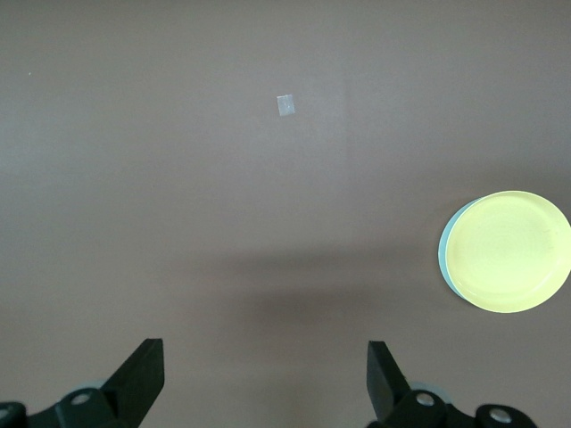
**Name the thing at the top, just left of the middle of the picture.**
A small pale square patch

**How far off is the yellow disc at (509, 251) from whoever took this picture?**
Roughly 53.1 centimeters from the viewpoint.

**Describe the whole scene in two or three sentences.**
A plain grey-brown surface fills the view, with a soft shadow across its middle and a small pale square patch near the top. On the right, a pale yellow round plate sits over a light blue one that peeks out at its left edge. Two black gripper fingers reach in from the bottom.

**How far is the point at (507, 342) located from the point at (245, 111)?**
About 56.6 centimeters apart.

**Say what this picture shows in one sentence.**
A pale yellow plate-like disc rests on top of a light blue one on a plain grey-brown surface, with two black gripper fingers at the bottom edge.

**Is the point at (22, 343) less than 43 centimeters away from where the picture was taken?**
no

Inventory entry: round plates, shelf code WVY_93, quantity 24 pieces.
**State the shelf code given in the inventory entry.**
The shelf code is WVY_93.

